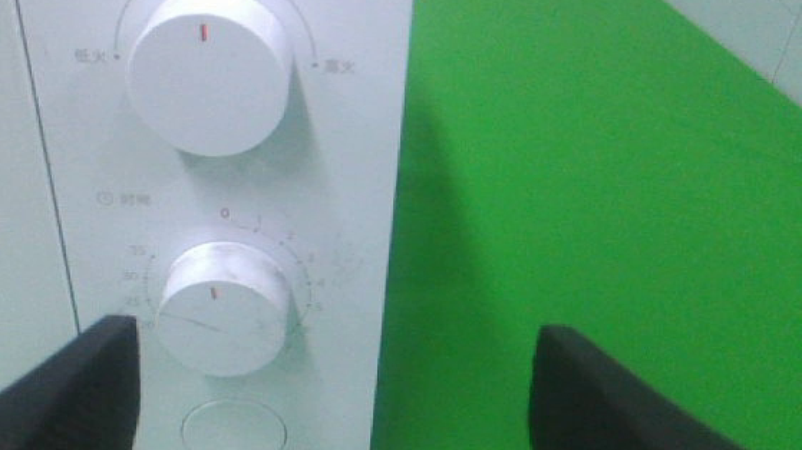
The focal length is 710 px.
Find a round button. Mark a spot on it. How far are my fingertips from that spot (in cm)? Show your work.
Where the fingertips would meet: pixel (344, 368), depth ≈ 12.0 cm
Round button: pixel (233, 434), depth ≈ 23.7 cm
Forward = object depth - fingertip depth = 23.7 - 12.0 = 11.7 cm
Right of the fingertips ≈ -3.6 cm
Down from the fingertips ≈ 5.2 cm
Distance = √(forward² + right² + down²) = √(11.7² + (-3.6)² + 5.2²) = 13.3 cm
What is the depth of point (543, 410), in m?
0.117
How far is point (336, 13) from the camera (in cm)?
17.0
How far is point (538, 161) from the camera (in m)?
0.504
